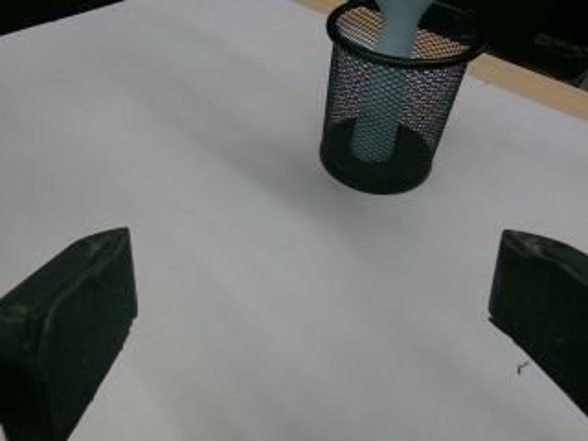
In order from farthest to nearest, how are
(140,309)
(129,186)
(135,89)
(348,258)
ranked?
(135,89)
(129,186)
(348,258)
(140,309)

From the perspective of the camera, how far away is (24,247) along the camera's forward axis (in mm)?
239

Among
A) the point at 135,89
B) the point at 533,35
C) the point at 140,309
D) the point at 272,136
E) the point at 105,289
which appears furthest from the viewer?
the point at 533,35

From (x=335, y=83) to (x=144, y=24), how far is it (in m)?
0.31

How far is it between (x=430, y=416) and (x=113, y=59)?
0.41m

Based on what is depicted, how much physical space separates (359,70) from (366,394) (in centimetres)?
16.6

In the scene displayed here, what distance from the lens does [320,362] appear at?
200 mm

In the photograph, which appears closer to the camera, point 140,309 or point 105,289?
point 105,289

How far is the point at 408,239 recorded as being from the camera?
253 mm

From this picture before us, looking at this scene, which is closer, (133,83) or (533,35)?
(133,83)

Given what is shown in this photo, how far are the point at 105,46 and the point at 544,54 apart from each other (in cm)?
185.7

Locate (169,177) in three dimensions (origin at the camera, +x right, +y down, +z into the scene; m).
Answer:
(-0.089, -0.031, 0.283)

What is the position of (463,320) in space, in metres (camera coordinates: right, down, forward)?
(0.091, 0.054, 0.218)

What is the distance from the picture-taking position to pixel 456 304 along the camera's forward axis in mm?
224

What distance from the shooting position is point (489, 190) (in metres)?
0.28

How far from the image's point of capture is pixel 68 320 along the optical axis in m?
0.06

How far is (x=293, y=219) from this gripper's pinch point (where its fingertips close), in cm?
14.8

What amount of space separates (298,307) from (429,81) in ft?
0.46

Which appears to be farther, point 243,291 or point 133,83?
point 133,83

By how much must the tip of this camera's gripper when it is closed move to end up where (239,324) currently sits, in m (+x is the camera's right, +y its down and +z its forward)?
(-0.033, 0.049, 0.099)

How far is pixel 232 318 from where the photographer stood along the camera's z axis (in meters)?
0.21

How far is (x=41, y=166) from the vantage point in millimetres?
286

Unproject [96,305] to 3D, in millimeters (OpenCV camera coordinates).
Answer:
(-35, 15, 69)

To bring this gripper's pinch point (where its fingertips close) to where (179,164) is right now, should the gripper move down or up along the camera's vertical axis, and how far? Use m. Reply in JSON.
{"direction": "up", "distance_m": 0.048}

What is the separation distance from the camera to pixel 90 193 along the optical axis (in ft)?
0.89

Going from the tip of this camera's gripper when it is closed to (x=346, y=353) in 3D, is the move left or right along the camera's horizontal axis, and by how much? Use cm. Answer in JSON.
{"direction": "right", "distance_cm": 2.2}

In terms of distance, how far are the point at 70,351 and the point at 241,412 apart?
0.14m
